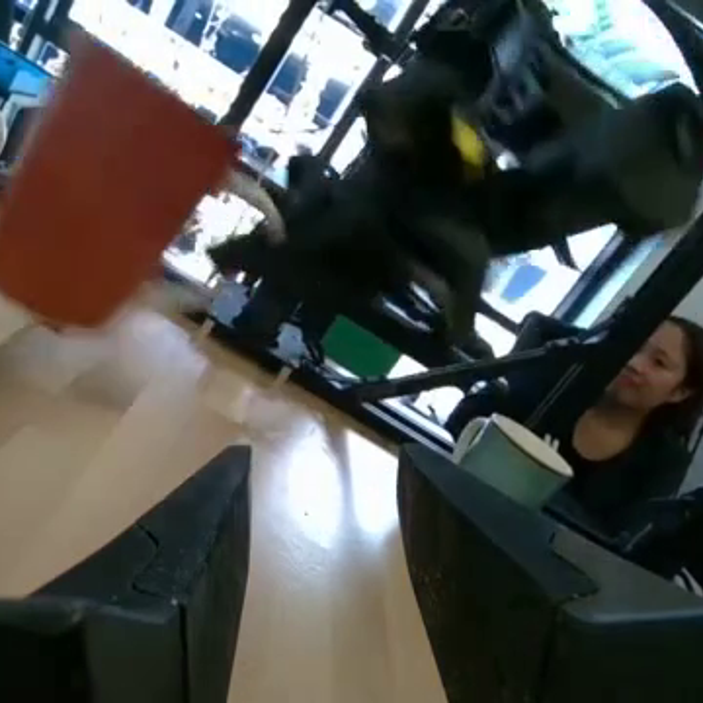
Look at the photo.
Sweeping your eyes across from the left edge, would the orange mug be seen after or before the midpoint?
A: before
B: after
A
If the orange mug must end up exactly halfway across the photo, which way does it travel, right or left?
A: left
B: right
B
